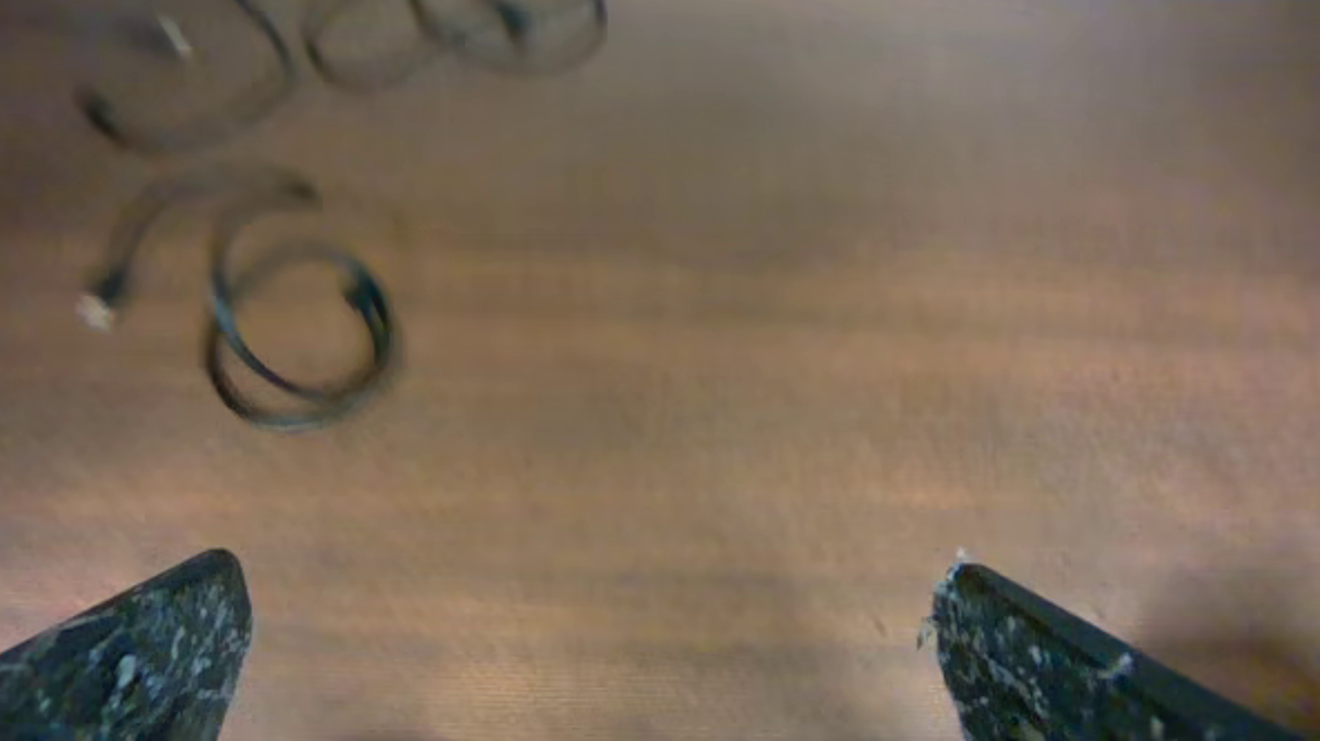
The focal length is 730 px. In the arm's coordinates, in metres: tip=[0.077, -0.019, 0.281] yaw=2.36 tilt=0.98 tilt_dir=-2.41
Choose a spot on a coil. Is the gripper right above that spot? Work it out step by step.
Coil: pixel (370, 305)
Where the gripper would land: (554, 715)
Error right in the image: about -0.125 m
Error up in the image: about 0.228 m
Image right, in the arm's axes = (cos(yaw), sin(yaw)) = (cos(2.36), sin(2.36)) = (-0.710, 0.704)
Image up, in the arm's axes = (-sin(yaw), cos(yaw)) = (-0.704, -0.710)
Move = error right * image right + error up * image up = -0.125 * (-0.710, 0.704) + 0.228 * (-0.704, -0.710) = (-0.072, -0.250) m
New position = tip + move = (0.077, -0.019) + (-0.072, -0.250) = (0.005, -0.269) m
Length of the move = sqrt((-0.072)^2 + (-0.250)^2) = 0.260 m
Lined up (within 0.02 m)? 0.260 >= 0.02, so no
